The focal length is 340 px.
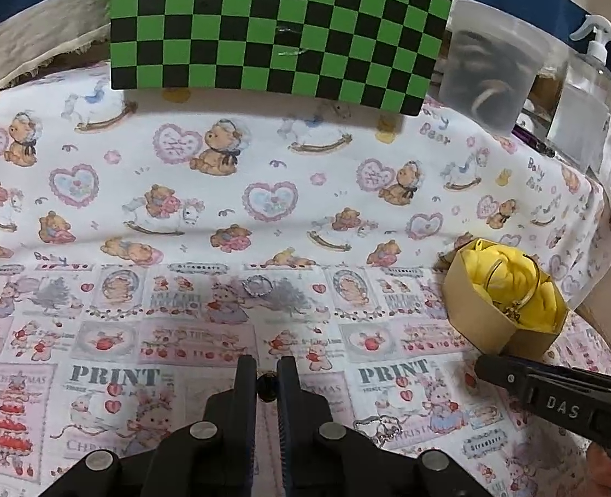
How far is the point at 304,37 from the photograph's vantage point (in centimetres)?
14.3

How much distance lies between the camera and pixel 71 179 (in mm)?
173

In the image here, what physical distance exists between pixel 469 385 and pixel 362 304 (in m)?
0.103

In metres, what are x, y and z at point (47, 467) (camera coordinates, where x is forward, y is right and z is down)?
(0.101, -0.124, 0.106)

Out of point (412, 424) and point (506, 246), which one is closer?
point (412, 424)

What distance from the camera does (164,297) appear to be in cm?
21.0

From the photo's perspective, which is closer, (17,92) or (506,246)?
(17,92)

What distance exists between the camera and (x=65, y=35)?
0.478ft

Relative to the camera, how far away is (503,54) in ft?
0.676

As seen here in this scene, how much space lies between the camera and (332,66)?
0.515 feet

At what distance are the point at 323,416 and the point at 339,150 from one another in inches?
6.58

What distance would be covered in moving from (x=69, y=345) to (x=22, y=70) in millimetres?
187

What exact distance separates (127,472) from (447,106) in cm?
32.1

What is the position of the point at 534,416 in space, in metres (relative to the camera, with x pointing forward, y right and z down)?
(0.192, 0.185, 0.122)

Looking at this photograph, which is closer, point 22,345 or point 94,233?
point 22,345

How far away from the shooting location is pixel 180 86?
145mm

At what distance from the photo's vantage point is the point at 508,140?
9.57 inches
